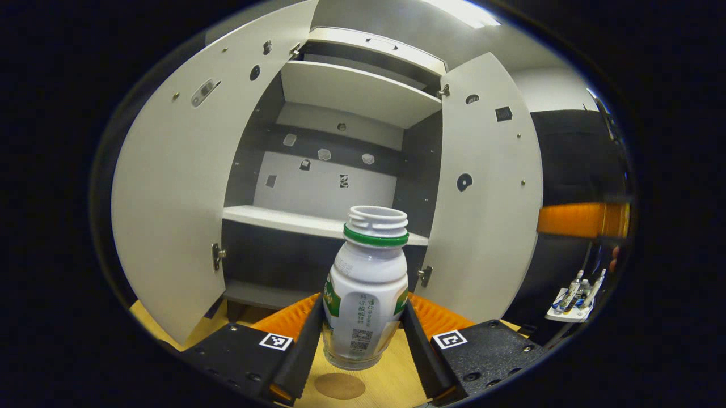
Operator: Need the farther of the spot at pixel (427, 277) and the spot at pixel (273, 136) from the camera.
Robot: spot at pixel (273, 136)
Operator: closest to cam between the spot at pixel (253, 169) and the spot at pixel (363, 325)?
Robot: spot at pixel (363, 325)
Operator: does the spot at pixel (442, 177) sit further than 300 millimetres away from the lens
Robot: Yes.
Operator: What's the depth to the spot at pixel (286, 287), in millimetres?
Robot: 396
